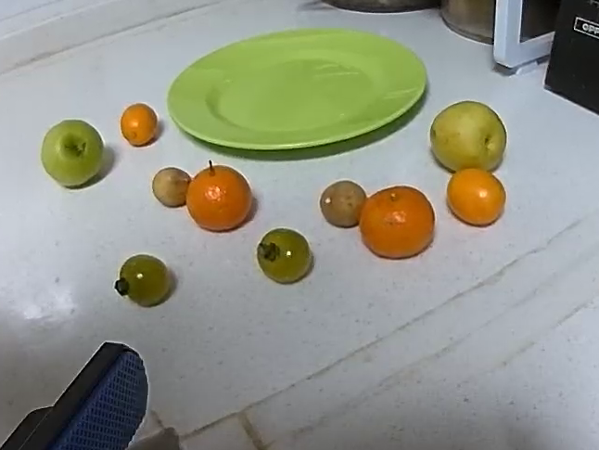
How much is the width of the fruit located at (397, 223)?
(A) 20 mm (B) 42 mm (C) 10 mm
B
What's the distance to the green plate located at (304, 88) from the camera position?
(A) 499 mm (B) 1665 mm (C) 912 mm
A
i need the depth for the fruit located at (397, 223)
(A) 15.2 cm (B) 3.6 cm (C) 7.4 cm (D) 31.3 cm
D
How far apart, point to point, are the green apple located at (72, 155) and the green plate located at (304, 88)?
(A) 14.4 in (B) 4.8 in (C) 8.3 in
C
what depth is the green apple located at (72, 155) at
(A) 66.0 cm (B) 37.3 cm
B
